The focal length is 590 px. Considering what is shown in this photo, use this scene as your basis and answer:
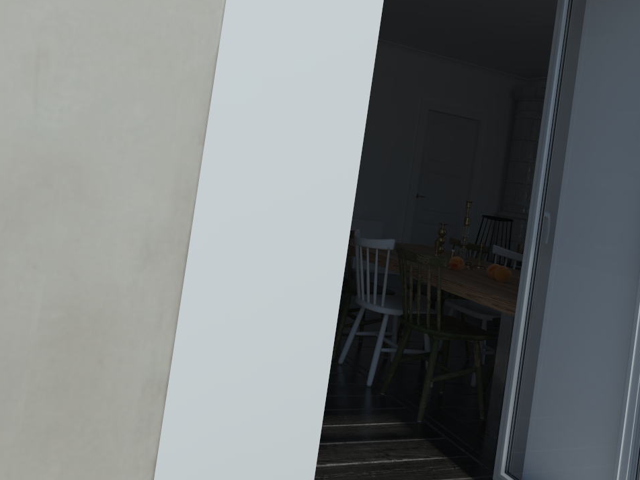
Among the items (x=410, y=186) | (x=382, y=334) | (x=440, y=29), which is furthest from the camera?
(x=410, y=186)

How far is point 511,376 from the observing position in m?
2.35

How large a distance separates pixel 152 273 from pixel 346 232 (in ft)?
1.31

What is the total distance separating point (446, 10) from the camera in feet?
19.7

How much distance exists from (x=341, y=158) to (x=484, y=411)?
8.01 ft

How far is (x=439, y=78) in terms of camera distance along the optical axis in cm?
816

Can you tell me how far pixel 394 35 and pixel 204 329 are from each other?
22.6 ft

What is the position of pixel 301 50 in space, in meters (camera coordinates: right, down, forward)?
(-0.04, -0.36, 1.10)

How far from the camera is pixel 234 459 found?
3.82ft

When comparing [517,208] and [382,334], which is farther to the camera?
[517,208]

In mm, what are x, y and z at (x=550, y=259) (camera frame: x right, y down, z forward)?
(5878, 478, 15175)

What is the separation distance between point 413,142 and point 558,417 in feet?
31.6

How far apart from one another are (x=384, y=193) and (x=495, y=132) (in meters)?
2.08

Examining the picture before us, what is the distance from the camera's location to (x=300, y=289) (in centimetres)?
117

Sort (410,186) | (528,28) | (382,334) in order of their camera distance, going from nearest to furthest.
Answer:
(382,334) → (528,28) → (410,186)

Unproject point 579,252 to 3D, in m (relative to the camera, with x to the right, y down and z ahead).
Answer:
(6.67, 0.31, 15.31)

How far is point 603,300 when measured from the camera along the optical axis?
50.2 feet

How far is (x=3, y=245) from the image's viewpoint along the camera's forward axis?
87 cm

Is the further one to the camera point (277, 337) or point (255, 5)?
point (277, 337)

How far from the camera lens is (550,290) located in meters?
15.1

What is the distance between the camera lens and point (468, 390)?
12.0ft

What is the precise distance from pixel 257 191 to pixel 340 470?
65.2 inches

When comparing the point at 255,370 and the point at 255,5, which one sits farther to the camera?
the point at 255,370
